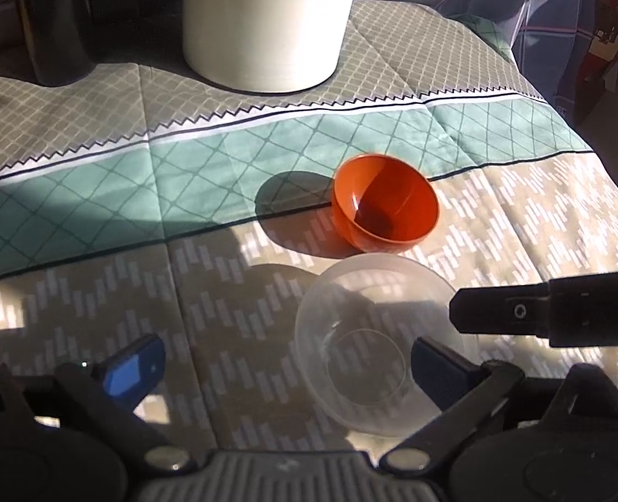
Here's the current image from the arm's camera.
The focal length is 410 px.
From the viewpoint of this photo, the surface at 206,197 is 9.9 in away.
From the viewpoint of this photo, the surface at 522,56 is 26.9 in away.
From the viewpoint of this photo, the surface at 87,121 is 10.5 in away.
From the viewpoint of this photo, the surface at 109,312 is 7.8 in away.
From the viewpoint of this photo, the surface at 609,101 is 39.4 in away.
